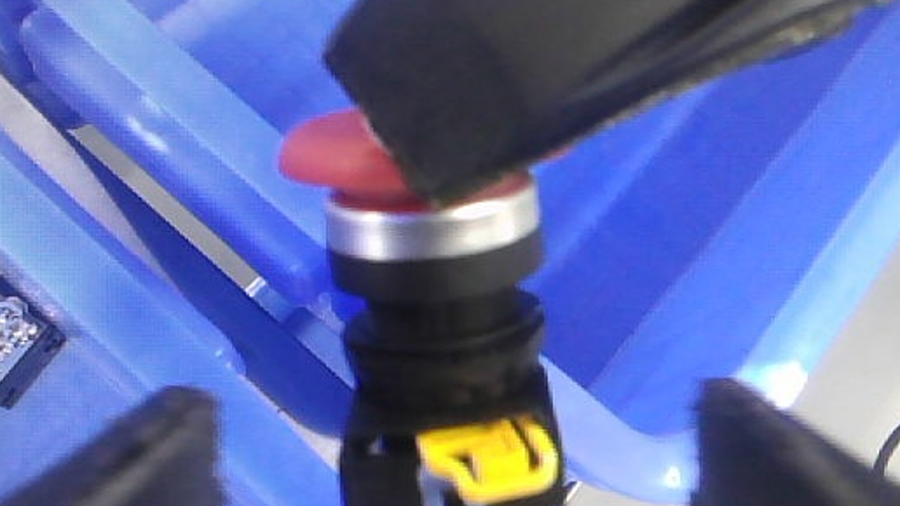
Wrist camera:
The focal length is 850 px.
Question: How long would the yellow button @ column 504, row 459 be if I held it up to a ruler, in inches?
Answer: Around 0.6 in

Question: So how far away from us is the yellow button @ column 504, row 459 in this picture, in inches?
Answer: Around 4.2 in

